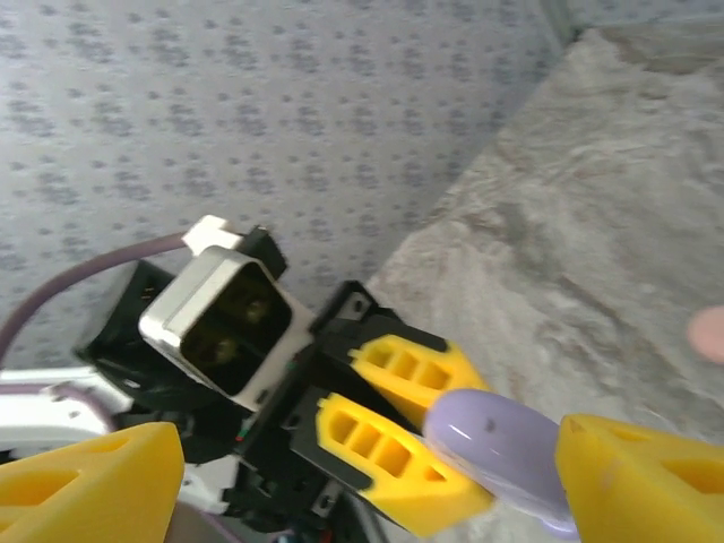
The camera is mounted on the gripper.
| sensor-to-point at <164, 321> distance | 0.148 m |
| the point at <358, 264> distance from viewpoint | 0.792 m |
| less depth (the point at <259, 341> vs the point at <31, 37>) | the point at <259, 341> |
